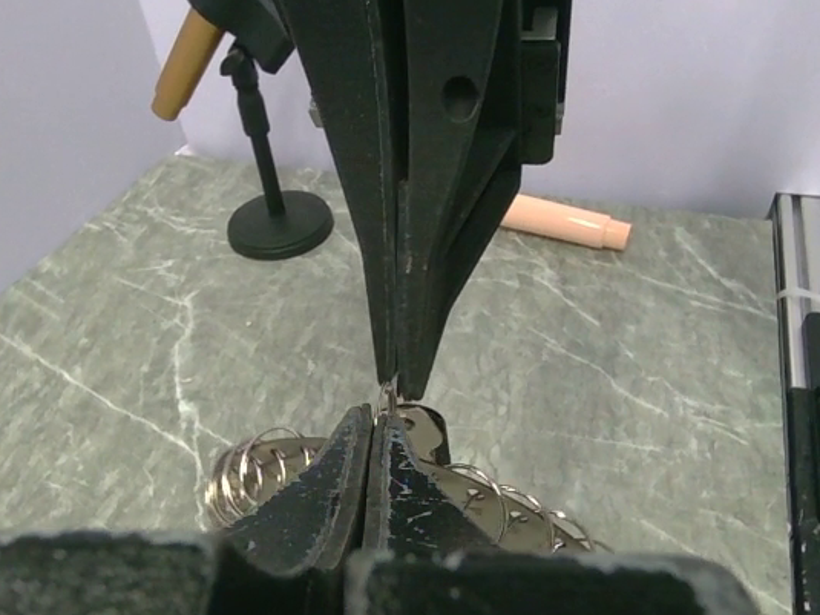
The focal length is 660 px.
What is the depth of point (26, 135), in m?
0.654
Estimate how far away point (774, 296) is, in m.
0.560
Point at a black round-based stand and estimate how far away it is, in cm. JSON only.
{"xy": [268, 235], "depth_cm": 66.6}
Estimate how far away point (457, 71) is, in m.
0.141
